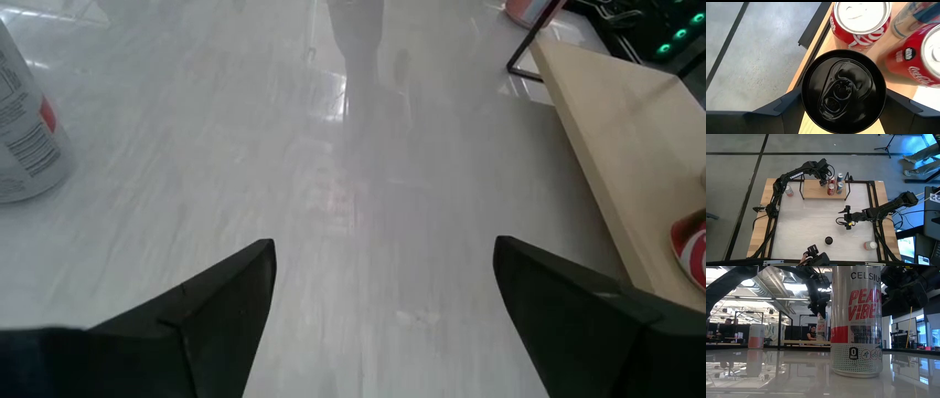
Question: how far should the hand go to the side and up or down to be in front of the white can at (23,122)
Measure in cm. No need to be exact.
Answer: Left by 16 cm, then up by 3 cm

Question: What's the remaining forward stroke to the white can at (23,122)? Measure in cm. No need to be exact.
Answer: Around 7 cm

